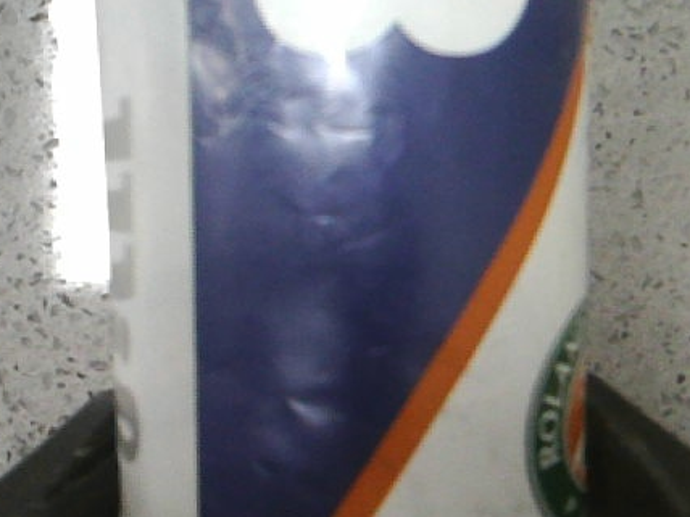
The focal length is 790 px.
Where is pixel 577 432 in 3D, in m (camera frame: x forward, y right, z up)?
(0.095, 0.028, -0.021)

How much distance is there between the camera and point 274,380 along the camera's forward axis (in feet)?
0.270

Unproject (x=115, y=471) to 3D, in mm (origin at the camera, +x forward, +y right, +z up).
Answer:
(103, -29, -27)

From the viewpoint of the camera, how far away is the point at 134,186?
0.276ft

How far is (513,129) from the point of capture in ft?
0.269

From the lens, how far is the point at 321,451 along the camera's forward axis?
3.28 inches

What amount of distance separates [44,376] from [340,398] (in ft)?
0.270

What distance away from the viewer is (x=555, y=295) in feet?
0.287

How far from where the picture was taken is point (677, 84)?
0.147 metres

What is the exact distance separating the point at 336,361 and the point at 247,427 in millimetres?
12

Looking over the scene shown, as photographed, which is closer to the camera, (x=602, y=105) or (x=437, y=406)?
(x=437, y=406)

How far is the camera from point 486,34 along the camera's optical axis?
79 millimetres

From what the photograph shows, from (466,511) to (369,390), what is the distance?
0.058 ft

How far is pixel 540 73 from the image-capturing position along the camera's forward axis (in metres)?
0.082

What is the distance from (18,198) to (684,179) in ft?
0.402

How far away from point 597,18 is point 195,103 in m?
0.095

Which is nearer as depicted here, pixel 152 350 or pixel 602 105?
pixel 152 350

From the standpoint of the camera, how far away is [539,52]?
0.082m

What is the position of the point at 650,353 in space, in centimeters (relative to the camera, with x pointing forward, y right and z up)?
(15.3, 5.8, -1.8)

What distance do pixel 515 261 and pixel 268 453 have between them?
33 millimetres
